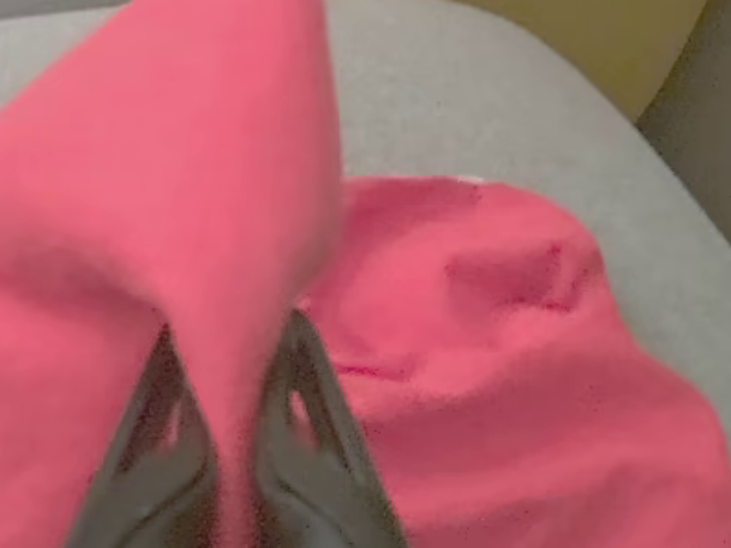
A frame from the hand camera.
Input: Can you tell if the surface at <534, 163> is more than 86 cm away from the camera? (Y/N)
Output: N
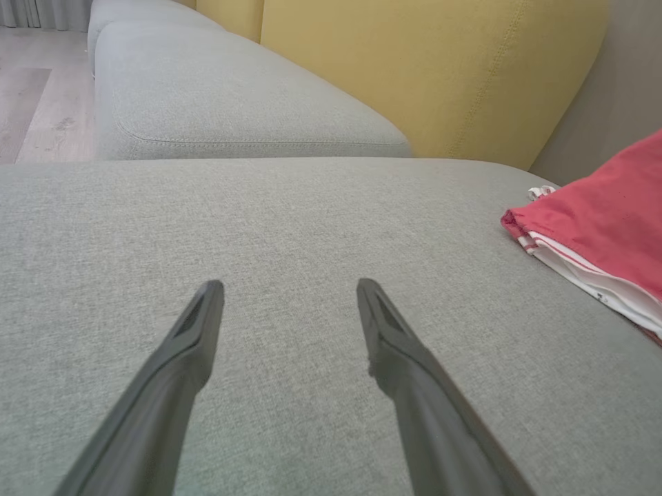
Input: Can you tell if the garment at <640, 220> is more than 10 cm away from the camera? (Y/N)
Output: Y
